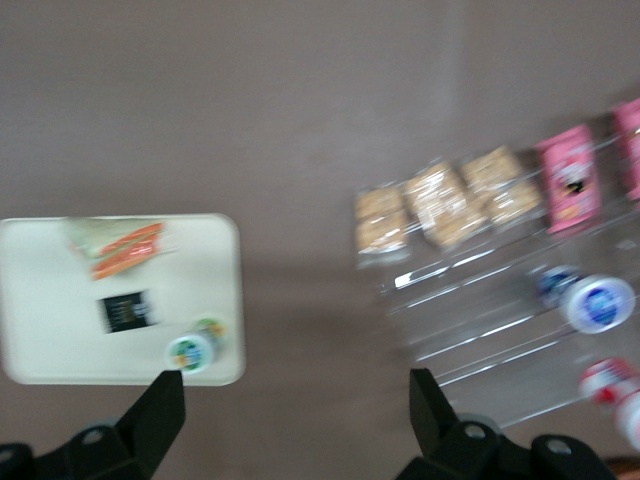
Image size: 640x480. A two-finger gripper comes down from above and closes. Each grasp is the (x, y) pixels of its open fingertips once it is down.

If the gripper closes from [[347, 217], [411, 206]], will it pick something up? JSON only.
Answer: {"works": true}

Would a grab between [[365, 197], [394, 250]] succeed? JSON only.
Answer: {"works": false, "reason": "finger_hits_object"}

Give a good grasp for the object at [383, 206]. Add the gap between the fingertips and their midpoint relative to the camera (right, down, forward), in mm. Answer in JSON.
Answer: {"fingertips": [[349, 226], [410, 222]], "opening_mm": 84, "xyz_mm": [78, -23, 539]}

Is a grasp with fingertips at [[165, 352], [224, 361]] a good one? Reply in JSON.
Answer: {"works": true}

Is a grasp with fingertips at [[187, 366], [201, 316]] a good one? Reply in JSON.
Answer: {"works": true}

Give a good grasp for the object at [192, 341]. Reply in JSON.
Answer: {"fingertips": [[169, 341], [222, 356]]}

